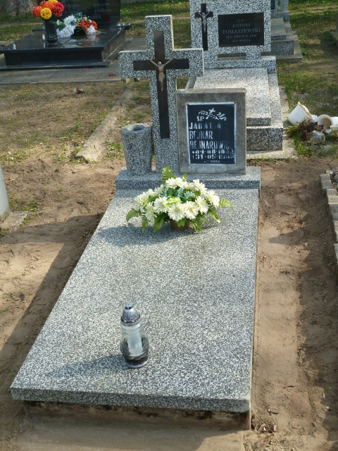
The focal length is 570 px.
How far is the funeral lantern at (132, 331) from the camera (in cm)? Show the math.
Endpoints: (132, 303), (132, 368)
Actual size: about 24.2 cm
Size in pixels = 368 - 303 = 65 px
Distance = focal length * actual size / size in pixels = 570 * 24.2 / 65 = 212.2 cm
